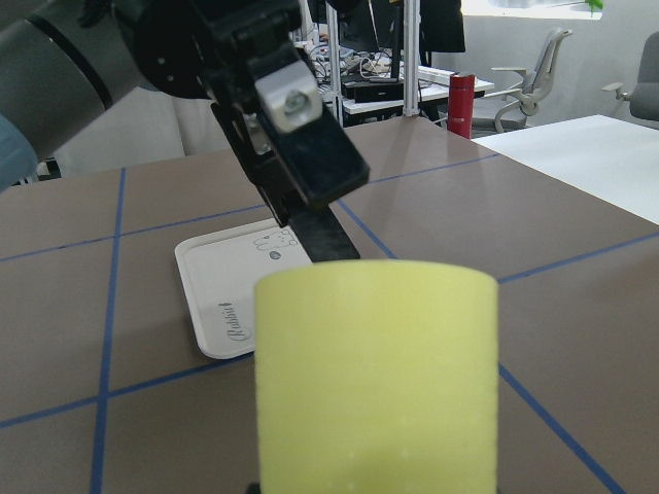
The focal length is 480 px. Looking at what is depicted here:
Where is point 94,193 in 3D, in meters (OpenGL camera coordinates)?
(-0.509, 0.111, -1.024)

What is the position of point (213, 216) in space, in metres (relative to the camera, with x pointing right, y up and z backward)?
(-0.216, 0.053, -0.879)

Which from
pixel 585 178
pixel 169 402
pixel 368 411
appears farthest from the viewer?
pixel 585 178

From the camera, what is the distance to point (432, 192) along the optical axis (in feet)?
2.938

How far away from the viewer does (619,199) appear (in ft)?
3.405

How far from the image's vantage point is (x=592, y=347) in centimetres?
51.2

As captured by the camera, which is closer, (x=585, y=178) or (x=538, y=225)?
(x=538, y=225)

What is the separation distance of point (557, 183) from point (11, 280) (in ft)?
3.095

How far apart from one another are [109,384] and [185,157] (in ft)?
2.548

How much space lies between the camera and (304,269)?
109 mm

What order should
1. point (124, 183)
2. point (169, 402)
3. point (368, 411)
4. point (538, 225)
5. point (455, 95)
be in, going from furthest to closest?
1. point (455, 95)
2. point (124, 183)
3. point (538, 225)
4. point (169, 402)
5. point (368, 411)

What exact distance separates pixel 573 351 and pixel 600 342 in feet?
0.118

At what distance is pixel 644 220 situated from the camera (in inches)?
29.11

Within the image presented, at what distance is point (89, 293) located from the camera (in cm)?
68.4

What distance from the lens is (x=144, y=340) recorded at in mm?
581

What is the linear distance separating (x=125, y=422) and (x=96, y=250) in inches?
16.12

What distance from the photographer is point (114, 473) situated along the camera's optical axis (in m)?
0.422

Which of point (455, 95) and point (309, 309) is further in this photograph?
point (455, 95)

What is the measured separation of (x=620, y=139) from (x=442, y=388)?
1530 mm

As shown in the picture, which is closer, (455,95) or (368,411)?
(368,411)

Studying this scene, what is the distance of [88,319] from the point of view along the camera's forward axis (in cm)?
62.9

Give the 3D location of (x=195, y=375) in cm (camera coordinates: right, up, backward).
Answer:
(-14.9, -14.3, -52.3)

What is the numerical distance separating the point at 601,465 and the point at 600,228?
438mm
